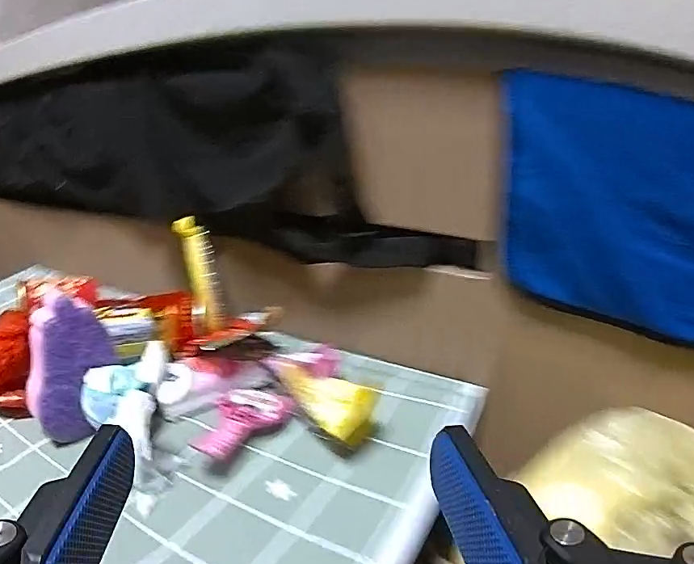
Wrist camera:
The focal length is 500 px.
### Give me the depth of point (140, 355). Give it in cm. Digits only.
34.4

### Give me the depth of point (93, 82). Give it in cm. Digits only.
46.7

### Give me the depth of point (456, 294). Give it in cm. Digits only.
39.3

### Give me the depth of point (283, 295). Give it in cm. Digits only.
46.3

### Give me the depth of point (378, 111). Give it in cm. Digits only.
37.2

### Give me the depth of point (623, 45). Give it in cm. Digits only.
26.7

